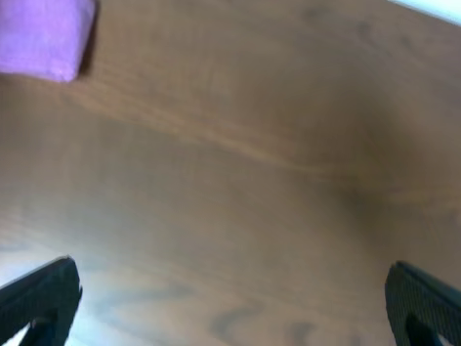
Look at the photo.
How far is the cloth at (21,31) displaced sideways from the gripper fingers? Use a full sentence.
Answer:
To be in line with the cloth at (21,31), the fingertips should slide 26.3 centimeters to the left.
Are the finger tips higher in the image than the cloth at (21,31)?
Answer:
No.
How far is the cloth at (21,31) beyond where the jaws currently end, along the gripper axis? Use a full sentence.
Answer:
The gripper's remaining advance to be level with the cloth at (21,31) is 35.7 centimeters.
